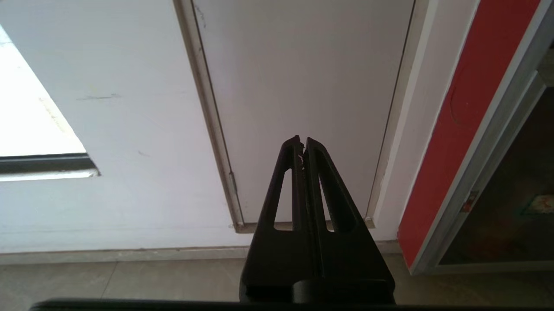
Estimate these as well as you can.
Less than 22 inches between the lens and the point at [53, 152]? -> No
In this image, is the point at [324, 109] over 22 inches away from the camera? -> Yes
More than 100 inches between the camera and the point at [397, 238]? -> No
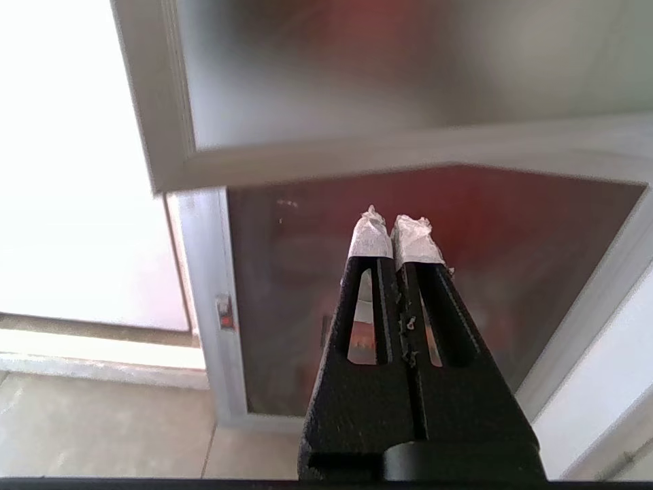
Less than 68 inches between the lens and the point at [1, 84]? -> Yes
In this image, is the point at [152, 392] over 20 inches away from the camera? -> Yes
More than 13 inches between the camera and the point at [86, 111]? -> Yes
